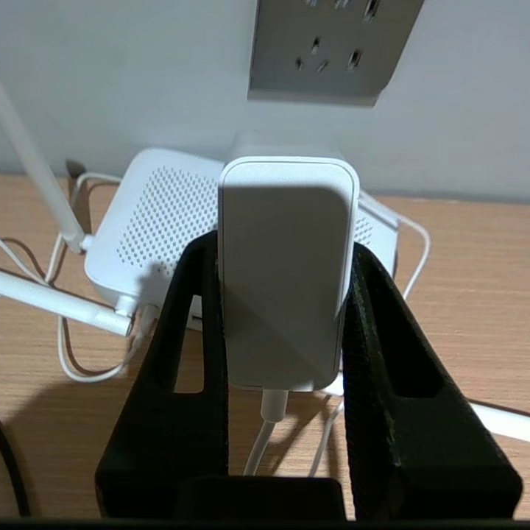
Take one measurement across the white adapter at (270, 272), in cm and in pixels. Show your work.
Actual size ≈ 2.9 cm
Opposite edges: (218, 270), (349, 275)
Size in pixels = √((349 - 218)² + (275 - 270)²) = 131 px
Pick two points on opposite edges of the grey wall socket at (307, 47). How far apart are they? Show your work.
Actual size ≈ 9.1 cm
Opposite edges: (251, 43), (402, 54)
Size in pixels = √((402 - 251)² + (54 - 43)²) = 151 px
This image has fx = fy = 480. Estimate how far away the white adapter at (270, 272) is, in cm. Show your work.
Depth = focal length × actual size / size in pixels = 480 × 2.9 / 131 = 10.6 cm
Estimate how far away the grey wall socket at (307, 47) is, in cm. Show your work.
Depth = focal length × actual size / size in pixels = 480 × 9.1 / 151 = 28.9 cm
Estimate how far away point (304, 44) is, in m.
0.281
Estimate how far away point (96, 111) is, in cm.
31.9
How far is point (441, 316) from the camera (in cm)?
35.1
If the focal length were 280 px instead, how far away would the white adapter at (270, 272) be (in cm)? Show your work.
Depth = focal length × actual size / size in pixels = 280 × 2.9 / 131 = 6.2 cm
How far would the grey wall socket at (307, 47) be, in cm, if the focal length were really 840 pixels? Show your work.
Depth = focal length × actual size / size in pixels = 840 × 9.1 / 151 = 50.6 cm
